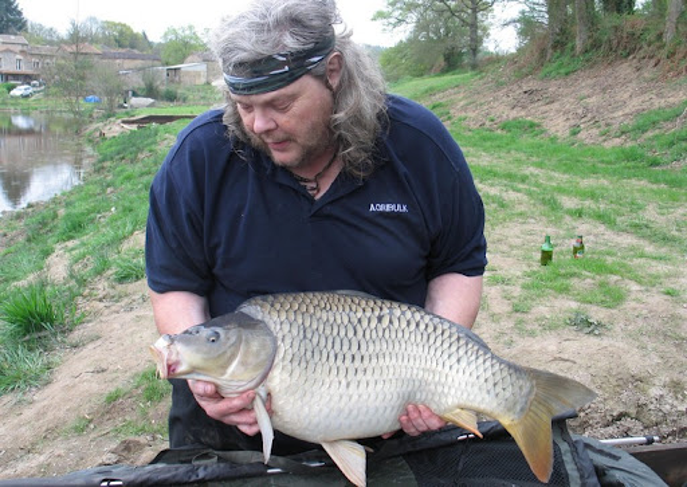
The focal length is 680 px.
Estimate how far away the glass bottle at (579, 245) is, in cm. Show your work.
Opposite edges: (578, 235), (578, 257)
Actual span ~ 18.5 cm
Span in pixels = 257 - 235 = 22 px
Distance = focal length * actual span / span in pixels = 680 * 18.5 / 22 = 571.8 cm
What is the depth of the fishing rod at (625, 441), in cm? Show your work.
Opposite edges: (601, 442), (660, 440)
Actual span ~ 21.5 cm
Span in pixels = sqrt((660 - 601)**2 + (442 - 440)**2) = 59 px
Distance = focal length * actual span / span in pixels = 680 * 21.5 / 59 = 247.8 cm
